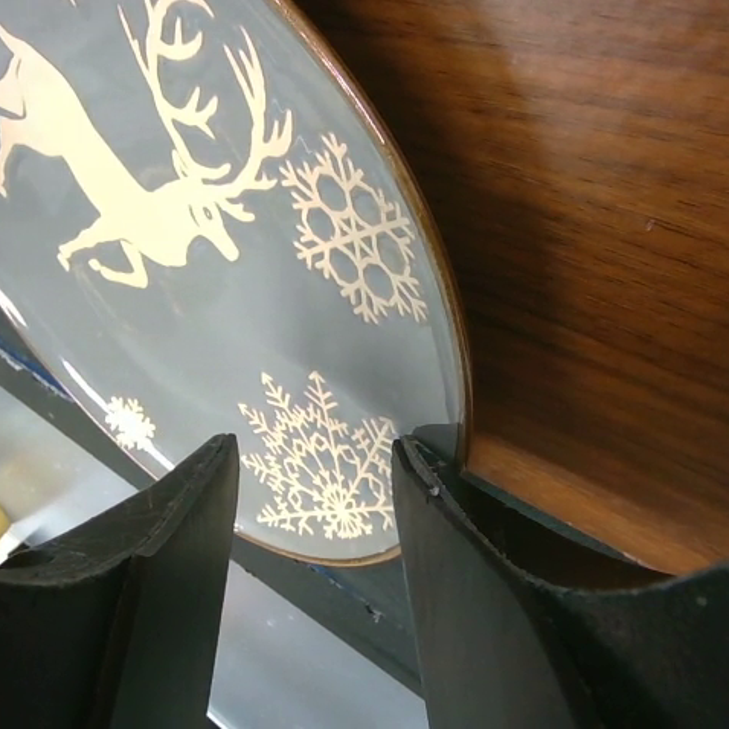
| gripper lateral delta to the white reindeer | left: 5 centimeters |
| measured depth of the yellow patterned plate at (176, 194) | 16 centimeters |
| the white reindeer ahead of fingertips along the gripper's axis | 6 centimeters |
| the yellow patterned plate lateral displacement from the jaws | left: 4 centimeters |
